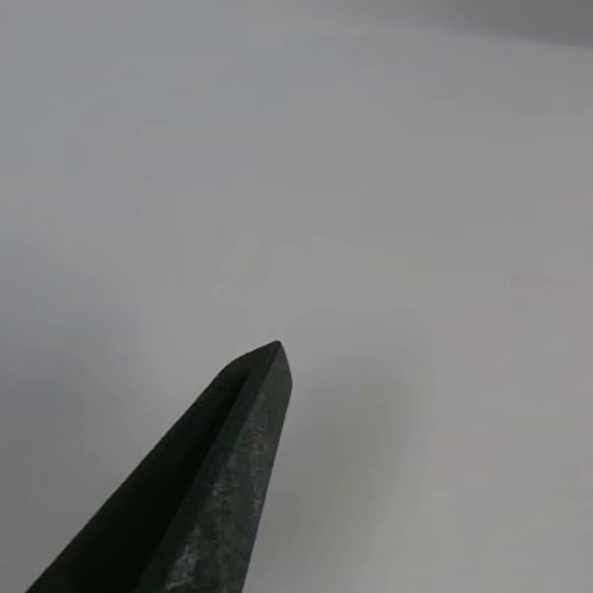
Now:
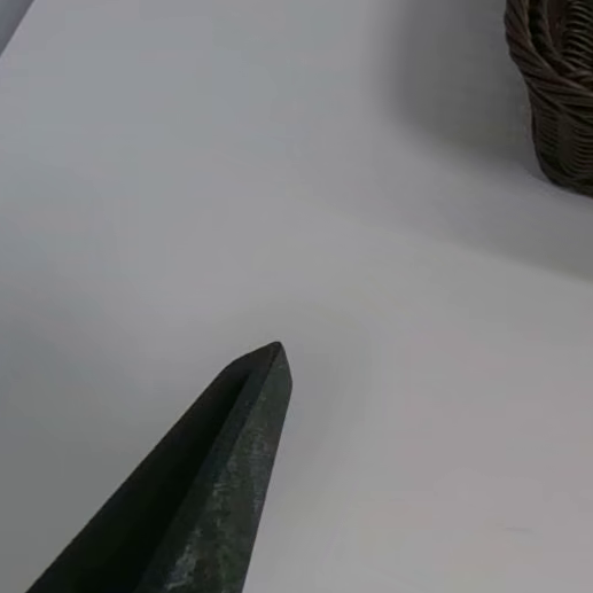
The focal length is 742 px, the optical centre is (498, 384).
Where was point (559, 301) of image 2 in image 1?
[544, 69]
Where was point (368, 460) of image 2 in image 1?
[378, 237]
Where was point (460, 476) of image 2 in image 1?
[472, 241]
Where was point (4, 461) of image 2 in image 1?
[24, 280]
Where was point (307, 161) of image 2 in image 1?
out of view
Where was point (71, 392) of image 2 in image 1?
[77, 211]
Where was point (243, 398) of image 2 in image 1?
on the gripper
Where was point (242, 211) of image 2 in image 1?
[212, 25]
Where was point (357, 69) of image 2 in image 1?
out of view
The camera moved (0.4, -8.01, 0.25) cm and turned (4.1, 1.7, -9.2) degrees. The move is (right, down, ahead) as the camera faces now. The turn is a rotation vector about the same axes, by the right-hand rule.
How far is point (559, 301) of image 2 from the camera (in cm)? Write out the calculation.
Same point in image 1: (544, 69)
Lens distortion: small
Without the rotation = (544, 69) rotated by (-4.1, -1.7, 9.2) degrees = (565, 140)
Shift in y = 140 − 301 = -161 px
Pixels from centre = 140 − 384 = -244 px
Depth = (focal length × move down − pixels from centre × move ahead) ÷ shift = (742 × (-8.01) − (-244) × 0.25) ÷ (-161) = (-5943.42 − (-61)) ÷ (-161) = -5882.42 ÷ (-161) = 36.5 cm
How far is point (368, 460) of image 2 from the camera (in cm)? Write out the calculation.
Same point in image 1: (378, 237)
Lens distortion: small
Without the rotation = (378, 237) rotated by (-4.1, -1.7, 9.2) degrees = (378, 272)
Shift in y = 272 − 460 = -188 px
Pixels from centre = 272 − 384 = -112 px
Depth = (focal length × move down − pixels from centre × move ahead) ÷ shift = (742 × (-8.01) − (-112) × 0.25) ÷ (-188) = (-5943.42 − (-28)) ÷ (-188) = -5915.42 ÷ (-188) = 31.5 cm
